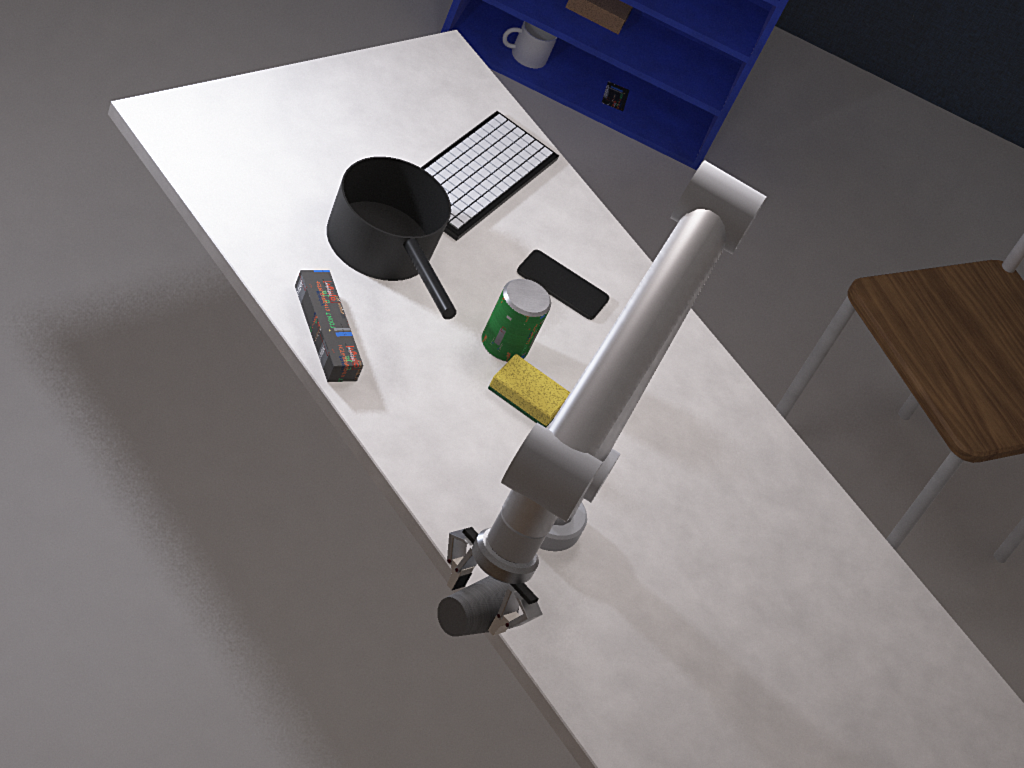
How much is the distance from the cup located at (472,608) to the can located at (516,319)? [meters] approx. 0.76 m
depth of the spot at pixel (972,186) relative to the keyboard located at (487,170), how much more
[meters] approx. 1.78 m
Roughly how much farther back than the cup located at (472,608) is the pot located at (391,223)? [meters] approx. 0.86 m
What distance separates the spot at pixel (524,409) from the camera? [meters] approx. 3.12 m
